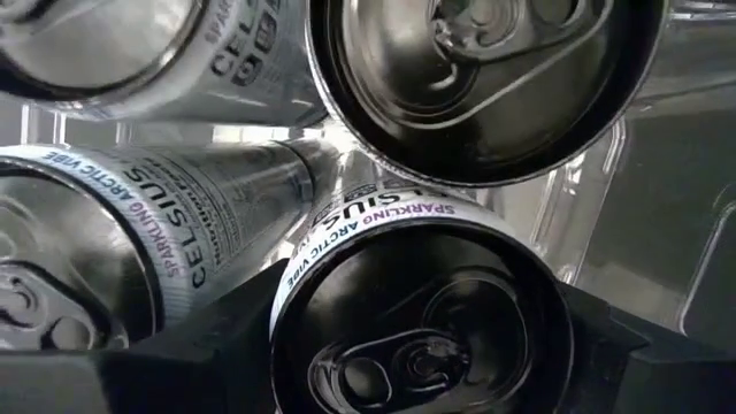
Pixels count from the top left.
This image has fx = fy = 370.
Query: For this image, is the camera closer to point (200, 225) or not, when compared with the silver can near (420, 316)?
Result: Nope.
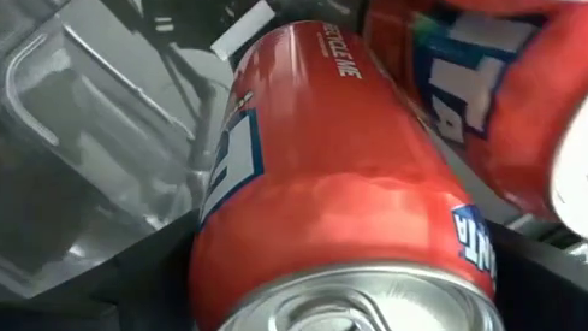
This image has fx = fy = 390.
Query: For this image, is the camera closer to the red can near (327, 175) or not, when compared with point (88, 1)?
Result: Yep.
